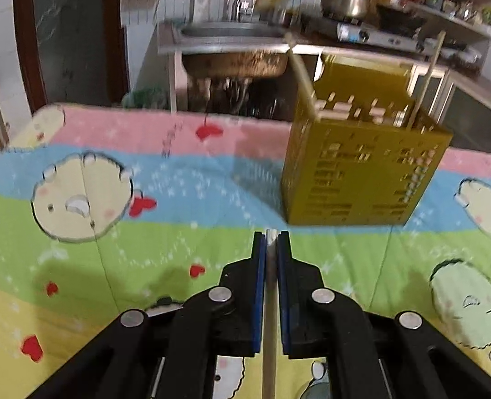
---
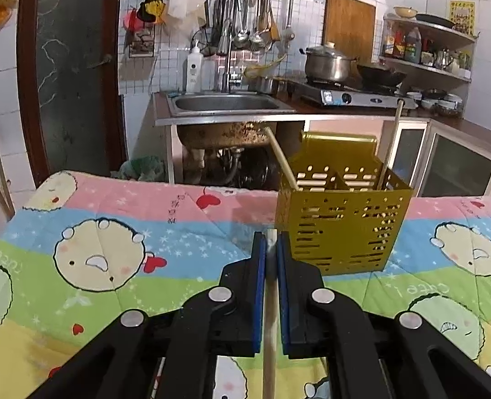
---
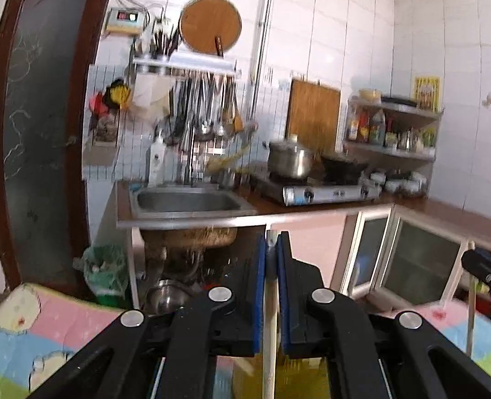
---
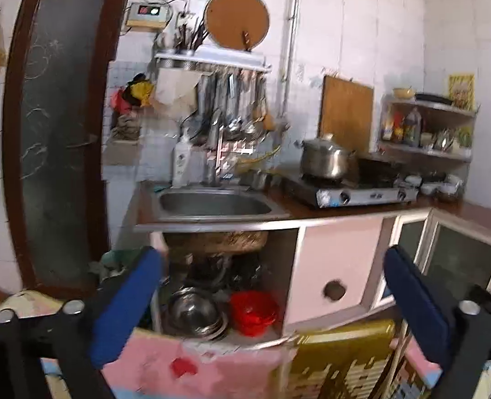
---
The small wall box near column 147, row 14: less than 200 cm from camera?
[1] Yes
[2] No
1
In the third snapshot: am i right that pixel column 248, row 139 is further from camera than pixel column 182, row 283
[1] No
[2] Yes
2
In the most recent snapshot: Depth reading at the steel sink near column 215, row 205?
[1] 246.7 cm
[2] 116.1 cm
2
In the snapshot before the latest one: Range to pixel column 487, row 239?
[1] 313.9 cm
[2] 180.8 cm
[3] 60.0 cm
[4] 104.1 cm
4
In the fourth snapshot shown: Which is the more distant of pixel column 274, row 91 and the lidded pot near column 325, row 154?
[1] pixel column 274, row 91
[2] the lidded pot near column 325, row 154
1
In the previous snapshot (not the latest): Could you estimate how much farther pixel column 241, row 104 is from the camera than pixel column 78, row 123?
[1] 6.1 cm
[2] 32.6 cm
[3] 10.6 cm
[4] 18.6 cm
2
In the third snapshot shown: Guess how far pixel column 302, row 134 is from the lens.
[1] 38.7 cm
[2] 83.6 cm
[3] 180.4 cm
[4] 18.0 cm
3
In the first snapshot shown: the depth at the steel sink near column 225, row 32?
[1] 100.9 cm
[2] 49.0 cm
1
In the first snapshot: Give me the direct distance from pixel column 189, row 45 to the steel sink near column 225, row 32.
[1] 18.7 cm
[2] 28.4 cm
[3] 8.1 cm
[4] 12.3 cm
2
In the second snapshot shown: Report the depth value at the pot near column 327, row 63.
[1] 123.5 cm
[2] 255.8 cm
1
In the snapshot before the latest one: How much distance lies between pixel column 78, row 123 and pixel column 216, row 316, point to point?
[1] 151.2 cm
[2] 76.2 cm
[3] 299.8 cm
1
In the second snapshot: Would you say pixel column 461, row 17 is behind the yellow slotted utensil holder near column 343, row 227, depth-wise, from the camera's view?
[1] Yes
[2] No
1
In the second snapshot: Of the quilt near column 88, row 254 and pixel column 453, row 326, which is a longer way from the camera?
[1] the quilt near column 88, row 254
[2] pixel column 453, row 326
1
